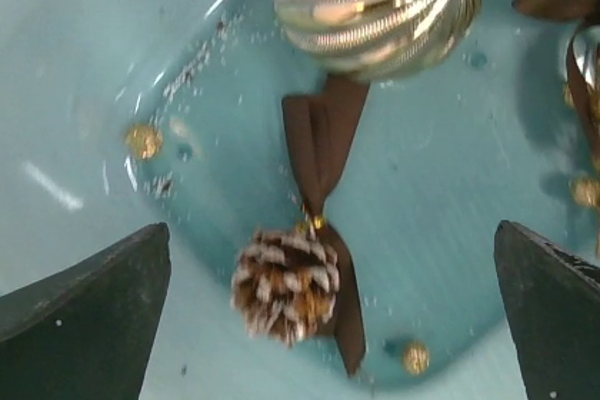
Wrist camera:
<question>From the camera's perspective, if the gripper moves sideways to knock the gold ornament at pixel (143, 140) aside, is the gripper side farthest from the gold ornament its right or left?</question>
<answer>Right.</answer>
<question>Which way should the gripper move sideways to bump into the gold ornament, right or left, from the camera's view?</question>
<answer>Left.</answer>
